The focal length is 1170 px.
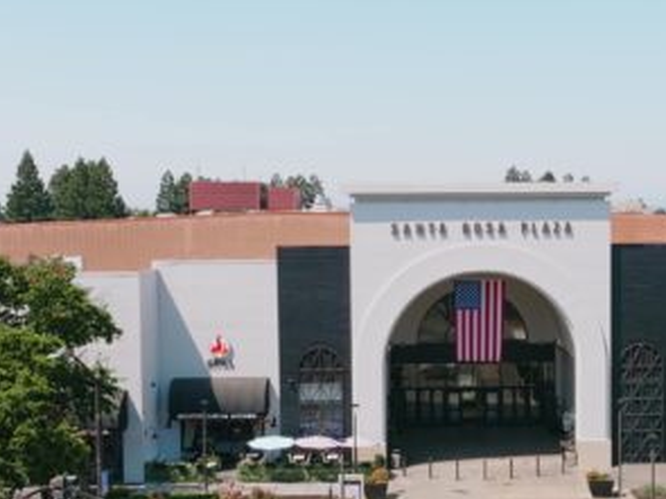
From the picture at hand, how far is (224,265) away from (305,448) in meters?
11.0

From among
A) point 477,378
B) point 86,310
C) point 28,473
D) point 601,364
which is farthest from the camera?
point 477,378

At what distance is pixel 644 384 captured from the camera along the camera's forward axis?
57.6 m

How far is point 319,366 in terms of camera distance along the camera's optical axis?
2346 inches

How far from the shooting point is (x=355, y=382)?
58578mm

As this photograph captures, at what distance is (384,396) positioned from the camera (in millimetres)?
58708

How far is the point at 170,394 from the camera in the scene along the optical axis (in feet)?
199

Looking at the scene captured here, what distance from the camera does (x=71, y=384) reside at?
47.5 metres

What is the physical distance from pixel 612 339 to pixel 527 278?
5.33m

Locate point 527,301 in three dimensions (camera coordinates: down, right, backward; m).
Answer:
(2.90, 10.87, -65.10)

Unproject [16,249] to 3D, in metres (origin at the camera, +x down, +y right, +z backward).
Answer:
(0.06, -20.05, -77.48)

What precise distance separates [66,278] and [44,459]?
33.3 ft

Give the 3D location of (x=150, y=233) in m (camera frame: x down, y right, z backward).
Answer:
(-0.97, -11.64, -77.04)

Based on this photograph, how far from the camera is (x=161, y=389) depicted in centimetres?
6083

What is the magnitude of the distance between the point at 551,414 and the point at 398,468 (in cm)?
1220

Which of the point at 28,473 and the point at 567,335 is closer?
the point at 28,473

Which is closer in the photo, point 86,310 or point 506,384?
point 86,310

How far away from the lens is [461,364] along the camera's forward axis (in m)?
67.5

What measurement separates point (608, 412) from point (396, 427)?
48.4ft

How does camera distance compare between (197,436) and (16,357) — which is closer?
(16,357)

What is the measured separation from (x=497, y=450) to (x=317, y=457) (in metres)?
10.3

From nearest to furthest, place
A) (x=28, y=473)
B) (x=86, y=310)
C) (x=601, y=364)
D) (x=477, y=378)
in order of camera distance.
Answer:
(x=28, y=473) → (x=86, y=310) → (x=601, y=364) → (x=477, y=378)

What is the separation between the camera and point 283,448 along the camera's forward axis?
55541 millimetres
